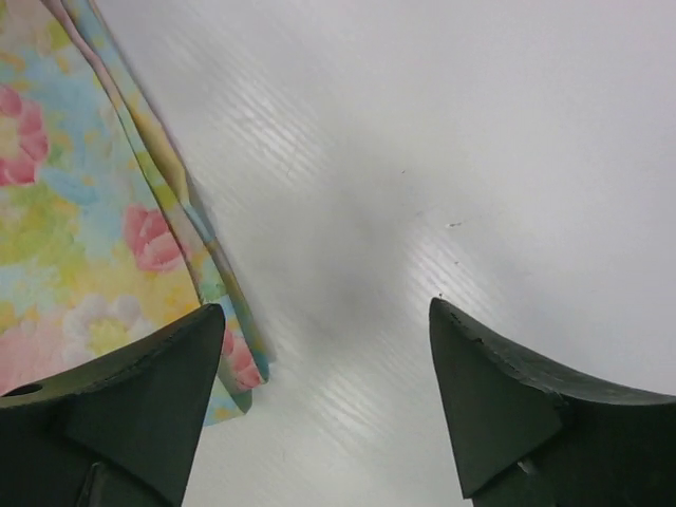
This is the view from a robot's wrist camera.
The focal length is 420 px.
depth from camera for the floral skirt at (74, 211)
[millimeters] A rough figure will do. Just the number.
198

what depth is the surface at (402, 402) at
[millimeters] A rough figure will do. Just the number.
215

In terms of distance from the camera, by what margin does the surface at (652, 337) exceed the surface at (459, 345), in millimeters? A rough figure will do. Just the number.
94

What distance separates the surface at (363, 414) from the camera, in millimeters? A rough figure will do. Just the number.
216

